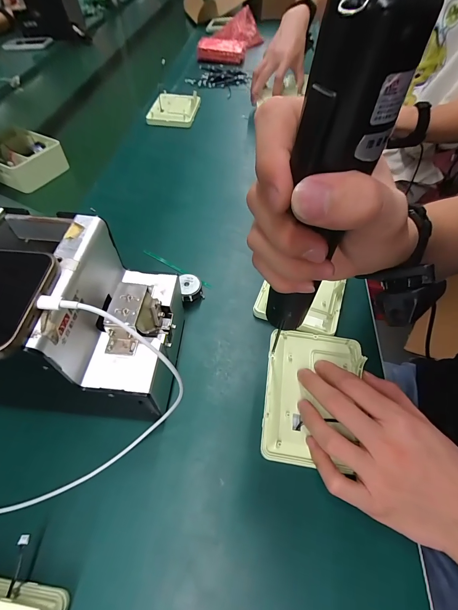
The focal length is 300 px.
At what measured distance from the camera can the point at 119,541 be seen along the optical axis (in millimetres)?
237

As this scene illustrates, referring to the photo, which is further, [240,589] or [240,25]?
[240,25]

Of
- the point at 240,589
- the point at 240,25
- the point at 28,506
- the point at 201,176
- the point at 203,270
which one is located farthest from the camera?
the point at 240,25

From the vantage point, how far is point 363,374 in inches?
11.77

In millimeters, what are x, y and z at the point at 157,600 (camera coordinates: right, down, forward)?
(-53, 220, 219)

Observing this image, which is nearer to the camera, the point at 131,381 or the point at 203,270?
the point at 131,381

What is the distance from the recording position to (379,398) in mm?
251

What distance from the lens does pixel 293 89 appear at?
66.7 cm

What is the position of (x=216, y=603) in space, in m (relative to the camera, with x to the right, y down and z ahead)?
(-0.009, 0.219, 0.216)

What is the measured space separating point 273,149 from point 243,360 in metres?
0.240

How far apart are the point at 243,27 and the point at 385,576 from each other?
51.49 inches

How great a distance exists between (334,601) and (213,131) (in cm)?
72.5

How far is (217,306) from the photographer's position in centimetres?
37.5

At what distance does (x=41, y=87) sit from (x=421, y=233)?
1388mm

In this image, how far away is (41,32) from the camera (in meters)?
0.983

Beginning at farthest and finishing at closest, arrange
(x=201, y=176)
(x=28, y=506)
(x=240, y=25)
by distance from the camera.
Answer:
(x=240, y=25), (x=201, y=176), (x=28, y=506)

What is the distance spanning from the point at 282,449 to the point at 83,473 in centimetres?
17.9

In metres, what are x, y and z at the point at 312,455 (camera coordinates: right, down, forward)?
(0.073, 0.132, 0.259)

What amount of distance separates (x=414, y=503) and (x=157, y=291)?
0.905ft

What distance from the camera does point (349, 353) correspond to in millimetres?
319

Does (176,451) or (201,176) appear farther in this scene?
(201,176)

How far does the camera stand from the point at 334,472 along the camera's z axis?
0.236 m

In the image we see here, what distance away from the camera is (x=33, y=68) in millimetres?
1009
